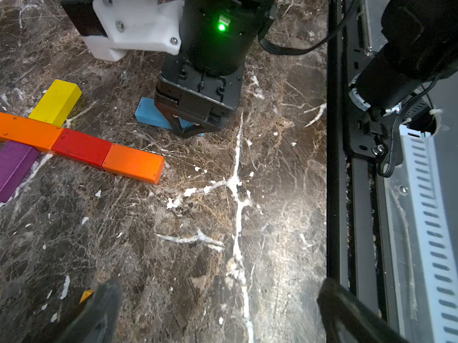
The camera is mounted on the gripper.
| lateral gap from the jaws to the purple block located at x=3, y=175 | Left: 21.9 centimeters |
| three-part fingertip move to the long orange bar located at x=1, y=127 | Left: 24.3 centimeters, up: 2.9 centimeters and forward: 16.4 centimeters |
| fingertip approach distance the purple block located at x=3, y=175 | 12.3 centimeters |
